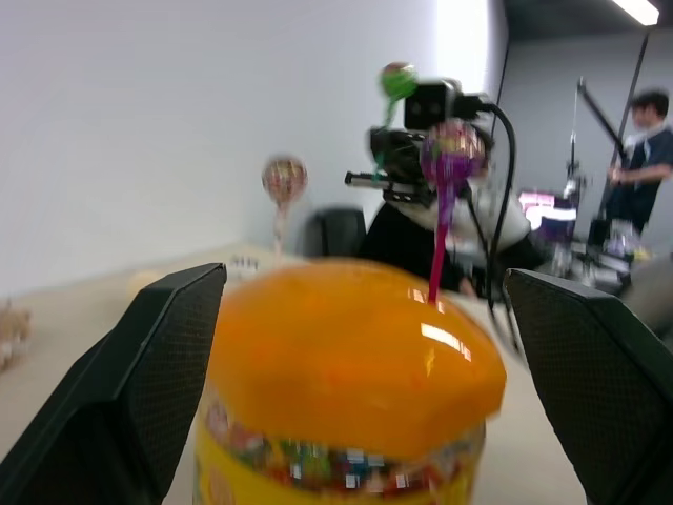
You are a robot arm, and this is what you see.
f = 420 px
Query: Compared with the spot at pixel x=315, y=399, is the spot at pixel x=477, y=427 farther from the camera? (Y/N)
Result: Y
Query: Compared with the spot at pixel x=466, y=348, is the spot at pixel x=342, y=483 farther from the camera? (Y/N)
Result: N
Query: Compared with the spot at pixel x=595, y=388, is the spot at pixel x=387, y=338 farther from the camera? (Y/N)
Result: Y
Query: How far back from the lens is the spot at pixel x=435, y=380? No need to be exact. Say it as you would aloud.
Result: fourteen centimetres
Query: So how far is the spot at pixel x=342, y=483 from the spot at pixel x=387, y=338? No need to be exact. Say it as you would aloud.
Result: five centimetres
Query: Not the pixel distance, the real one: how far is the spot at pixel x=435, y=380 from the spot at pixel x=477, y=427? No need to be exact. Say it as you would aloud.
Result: three centimetres
